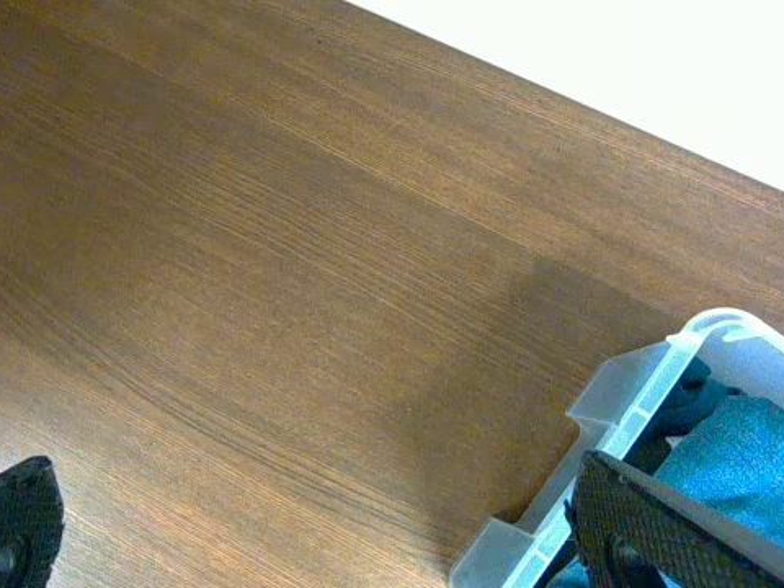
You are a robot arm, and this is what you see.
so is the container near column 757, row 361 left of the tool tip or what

no

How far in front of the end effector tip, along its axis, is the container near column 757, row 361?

Something like 20.5 cm.

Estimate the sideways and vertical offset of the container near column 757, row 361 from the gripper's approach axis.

Go 27.0 cm to the right and 10.8 cm down.

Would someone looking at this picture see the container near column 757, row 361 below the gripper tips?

No.

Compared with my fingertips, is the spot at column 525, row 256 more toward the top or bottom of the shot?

The spot at column 525, row 256 is nearer the top of the shot than the fingertips.

